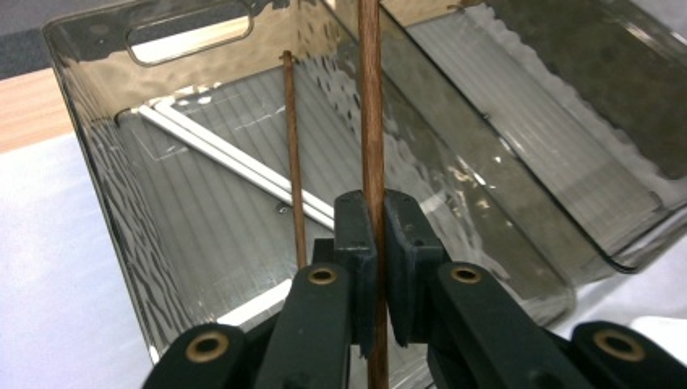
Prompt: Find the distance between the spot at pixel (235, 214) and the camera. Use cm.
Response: about 22.7 cm

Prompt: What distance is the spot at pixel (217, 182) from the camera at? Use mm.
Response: about 237 mm

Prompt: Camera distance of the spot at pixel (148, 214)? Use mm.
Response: about 216 mm

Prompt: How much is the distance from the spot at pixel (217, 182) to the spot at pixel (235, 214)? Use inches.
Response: about 1.1 in

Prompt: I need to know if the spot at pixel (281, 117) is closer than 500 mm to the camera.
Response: yes

